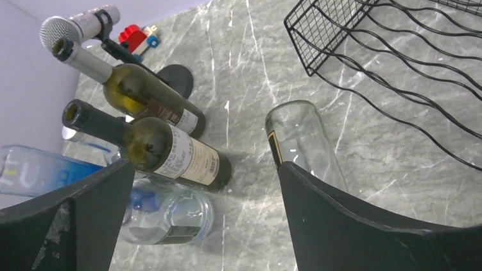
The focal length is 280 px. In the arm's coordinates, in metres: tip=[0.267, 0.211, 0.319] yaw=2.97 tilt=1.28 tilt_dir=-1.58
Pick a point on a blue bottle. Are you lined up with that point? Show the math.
Blue bottle: pixel (22, 171)
Where the gripper would land if it went straight down: (315, 212)
Gap right in the picture ≈ -0.291 m
Gap up in the picture ≈ 0.039 m
Picture right, in the arm's axes = (cos(yaw), sin(yaw)) = (cos(2.97), sin(2.97)) = (-0.985, 0.171)
Picture up, in the arm's axes = (-sin(yaw), cos(yaw)) = (-0.171, -0.985)
Move = gap right × picture right + gap up × picture up = -0.291 × (-0.985, 0.171) + 0.039 × (-0.171, -0.985) = (0.280, -0.088) m
New position = tip + move = (0.267, 0.211) + (0.280, -0.088) = (0.547, 0.123) m
Distance to move = √(0.280² + (-0.088)²) = 0.294 m
Lined up (within 0.02 m)? 0.294 ≥ 0.02, so no
